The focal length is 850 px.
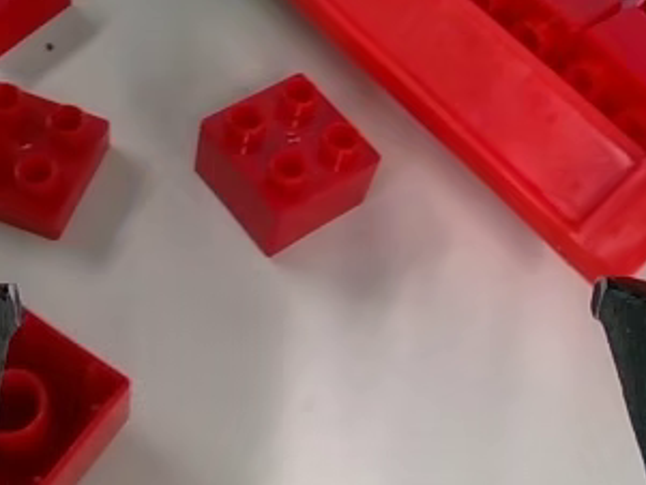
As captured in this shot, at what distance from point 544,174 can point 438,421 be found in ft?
0.204

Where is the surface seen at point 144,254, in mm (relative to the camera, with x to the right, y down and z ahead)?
(-42, 3, 199)

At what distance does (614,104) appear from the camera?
0.197 meters

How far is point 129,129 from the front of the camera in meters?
0.217

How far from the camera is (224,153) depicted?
199 mm

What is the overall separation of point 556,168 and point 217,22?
10.4 cm

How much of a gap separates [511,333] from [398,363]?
30mm

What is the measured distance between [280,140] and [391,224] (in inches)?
1.45

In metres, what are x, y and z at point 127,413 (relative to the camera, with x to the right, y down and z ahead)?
(-0.040, 0.035, 0.172)

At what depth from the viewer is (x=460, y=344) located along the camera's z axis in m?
0.203

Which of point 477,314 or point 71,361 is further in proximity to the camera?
point 477,314

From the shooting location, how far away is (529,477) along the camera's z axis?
0.188 meters

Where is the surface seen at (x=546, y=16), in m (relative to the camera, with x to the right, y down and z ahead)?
(0.053, -0.054, 0.204)

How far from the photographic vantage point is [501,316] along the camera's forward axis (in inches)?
8.23

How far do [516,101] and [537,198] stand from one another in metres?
0.023

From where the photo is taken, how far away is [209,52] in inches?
9.21

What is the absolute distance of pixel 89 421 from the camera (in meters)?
0.158

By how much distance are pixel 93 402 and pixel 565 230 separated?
4.36 inches

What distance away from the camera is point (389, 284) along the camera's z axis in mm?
208
